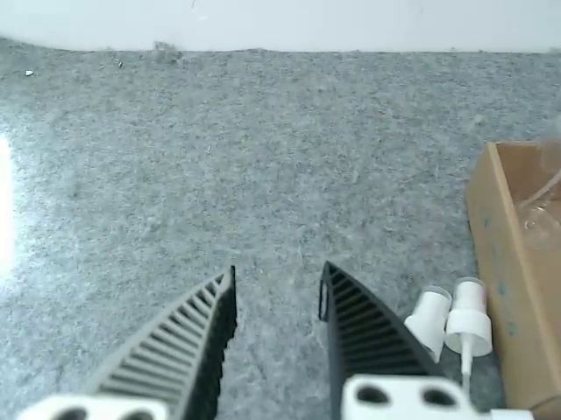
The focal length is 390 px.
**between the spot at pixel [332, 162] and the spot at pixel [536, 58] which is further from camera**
The spot at pixel [536, 58].

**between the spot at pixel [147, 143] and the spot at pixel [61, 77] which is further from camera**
The spot at pixel [61, 77].

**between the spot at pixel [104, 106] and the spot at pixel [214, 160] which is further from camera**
The spot at pixel [104, 106].

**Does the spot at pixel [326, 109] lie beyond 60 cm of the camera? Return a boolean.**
False

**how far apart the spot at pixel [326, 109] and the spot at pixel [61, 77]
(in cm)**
30.0 cm.

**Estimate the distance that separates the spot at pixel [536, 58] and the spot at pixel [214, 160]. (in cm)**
37.9 cm.

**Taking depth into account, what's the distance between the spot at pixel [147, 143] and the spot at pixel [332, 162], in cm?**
17.4 cm.

